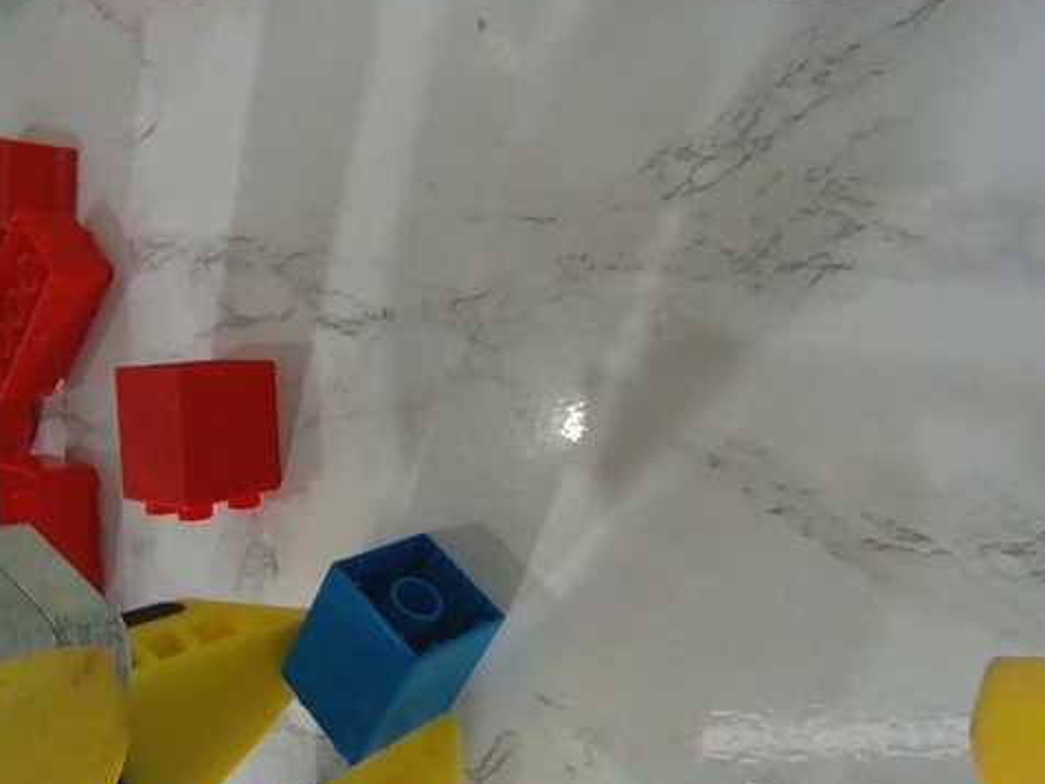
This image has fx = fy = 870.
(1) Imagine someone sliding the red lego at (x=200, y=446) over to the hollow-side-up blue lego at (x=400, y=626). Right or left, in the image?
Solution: right
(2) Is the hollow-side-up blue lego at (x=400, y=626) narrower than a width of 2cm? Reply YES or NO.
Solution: NO
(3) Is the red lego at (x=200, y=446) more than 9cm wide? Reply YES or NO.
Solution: NO
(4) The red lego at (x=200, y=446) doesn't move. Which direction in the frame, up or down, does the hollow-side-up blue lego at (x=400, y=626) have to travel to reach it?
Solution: up
